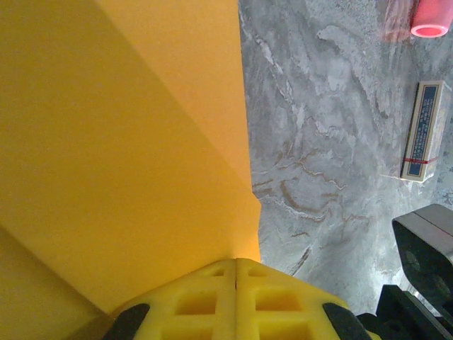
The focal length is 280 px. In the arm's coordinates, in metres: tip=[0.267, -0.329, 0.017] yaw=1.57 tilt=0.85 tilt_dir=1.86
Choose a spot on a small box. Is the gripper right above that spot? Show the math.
Small box: at (432, 108)
Spot straight below the gripper: (232, 274)
Gap right in the image ≈ 0.238 m
Gap up in the image ≈ 0.053 m
Image right, in the arm's axes = (cos(yaw), sin(yaw)) = (cos(1.57), sin(1.57)) = (0.001, 1.000)
Image up, in the arm's axes = (-sin(yaw), cos(yaw)) = (-1.000, 0.001)
Move = gap right * image right + gap up * image up = 0.238 * (0.001, 1.000) + 0.053 * (-1.000, 0.001) = (-0.053, 0.238) m
Goal = tip + move = (0.267, -0.329) + (-0.053, 0.238) = (0.214, -0.091) m
Length of the move = sqrt((-0.053)^2 + 0.238^2) = 0.244 m
Lined up (within 0.02 m)? 0.244 >= 0.02, so no
